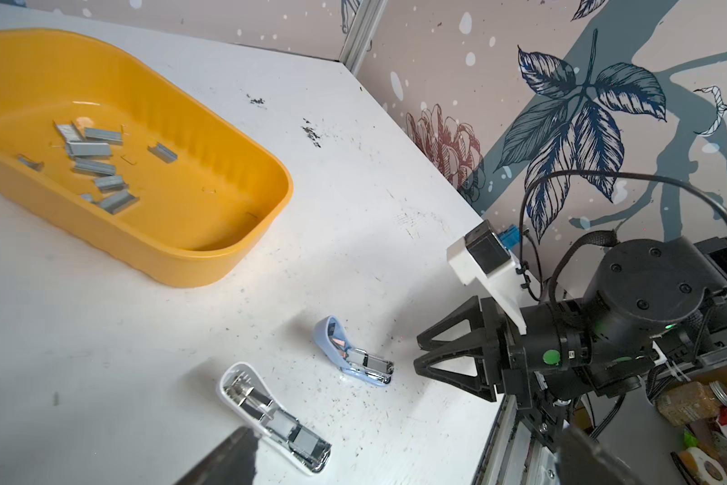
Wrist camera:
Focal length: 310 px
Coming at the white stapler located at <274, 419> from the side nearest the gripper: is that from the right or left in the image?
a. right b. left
a
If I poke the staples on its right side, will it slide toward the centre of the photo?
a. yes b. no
b
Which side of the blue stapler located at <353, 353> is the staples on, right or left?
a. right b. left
b
